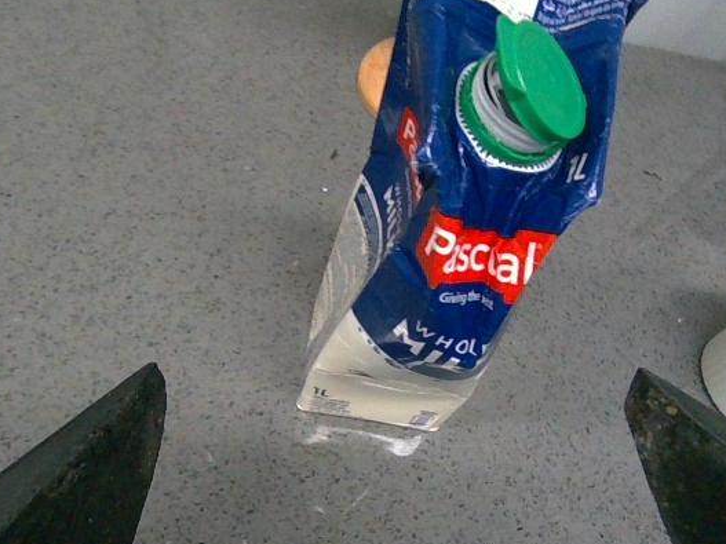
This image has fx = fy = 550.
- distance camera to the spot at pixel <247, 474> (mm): 248
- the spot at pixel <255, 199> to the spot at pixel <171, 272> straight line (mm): 74
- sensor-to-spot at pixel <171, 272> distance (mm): 302
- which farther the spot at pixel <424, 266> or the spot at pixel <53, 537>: spot at pixel <424, 266>
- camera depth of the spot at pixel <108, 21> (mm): 422
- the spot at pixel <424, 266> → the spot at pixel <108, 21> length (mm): 401
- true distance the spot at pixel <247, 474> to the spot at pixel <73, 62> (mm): 321
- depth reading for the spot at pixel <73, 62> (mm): 388
